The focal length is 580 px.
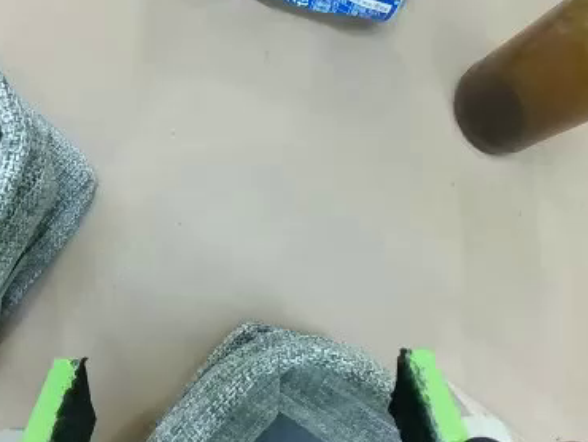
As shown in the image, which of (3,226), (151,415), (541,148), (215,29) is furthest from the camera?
(541,148)

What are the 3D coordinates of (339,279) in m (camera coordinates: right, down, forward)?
(0.022, 0.029, 0.281)

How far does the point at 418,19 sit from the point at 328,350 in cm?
20.9

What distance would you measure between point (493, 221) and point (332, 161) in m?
0.10

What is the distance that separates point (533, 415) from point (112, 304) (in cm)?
24.1

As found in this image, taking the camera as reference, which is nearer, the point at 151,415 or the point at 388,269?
the point at 151,415

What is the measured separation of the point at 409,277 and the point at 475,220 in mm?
52

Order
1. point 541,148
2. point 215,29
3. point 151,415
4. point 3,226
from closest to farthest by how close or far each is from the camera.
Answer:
point 3,226, point 151,415, point 215,29, point 541,148

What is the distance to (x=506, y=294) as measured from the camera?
0.30 meters

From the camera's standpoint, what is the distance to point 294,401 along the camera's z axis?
9.93 inches

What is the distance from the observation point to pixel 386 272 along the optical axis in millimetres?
287

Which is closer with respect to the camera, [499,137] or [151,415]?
[151,415]

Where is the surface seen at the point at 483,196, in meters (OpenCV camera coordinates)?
(0.106, -0.013, 0.307)

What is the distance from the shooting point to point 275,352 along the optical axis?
182mm

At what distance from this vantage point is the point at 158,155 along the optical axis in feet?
0.87

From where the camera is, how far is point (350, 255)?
0.28 metres

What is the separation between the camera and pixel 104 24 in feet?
0.87

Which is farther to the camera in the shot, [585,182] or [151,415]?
[585,182]

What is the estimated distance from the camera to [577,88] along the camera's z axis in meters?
0.22

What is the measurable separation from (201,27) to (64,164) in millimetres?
99

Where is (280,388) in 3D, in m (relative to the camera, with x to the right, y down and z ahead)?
(-0.005, 0.075, 0.249)

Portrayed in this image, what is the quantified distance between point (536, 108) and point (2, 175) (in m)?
0.23

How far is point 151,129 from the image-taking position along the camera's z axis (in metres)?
0.27
